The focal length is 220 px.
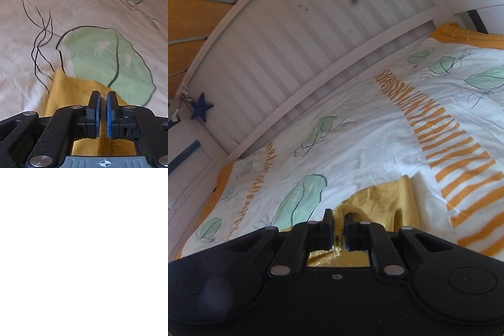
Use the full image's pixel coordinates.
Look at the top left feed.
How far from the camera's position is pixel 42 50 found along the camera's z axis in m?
0.37

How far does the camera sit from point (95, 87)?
394 millimetres

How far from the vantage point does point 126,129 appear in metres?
0.11

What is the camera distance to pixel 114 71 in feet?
1.51

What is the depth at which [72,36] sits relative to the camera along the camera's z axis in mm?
461

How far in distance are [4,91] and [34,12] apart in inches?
8.55

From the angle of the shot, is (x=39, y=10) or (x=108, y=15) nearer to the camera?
(x=39, y=10)

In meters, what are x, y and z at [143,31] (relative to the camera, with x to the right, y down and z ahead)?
(0.194, -0.168, 0.676)

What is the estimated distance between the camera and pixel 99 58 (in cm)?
46.2

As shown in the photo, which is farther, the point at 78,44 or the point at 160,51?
the point at 160,51

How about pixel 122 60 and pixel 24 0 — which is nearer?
pixel 24 0

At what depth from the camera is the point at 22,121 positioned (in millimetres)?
94

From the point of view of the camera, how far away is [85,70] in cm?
41.0

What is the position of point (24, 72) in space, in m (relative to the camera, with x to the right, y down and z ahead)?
(-0.089, -0.015, 0.321)

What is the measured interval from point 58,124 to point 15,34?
11.86 inches

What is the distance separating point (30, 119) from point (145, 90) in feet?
1.34

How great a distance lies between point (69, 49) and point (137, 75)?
17.5 centimetres
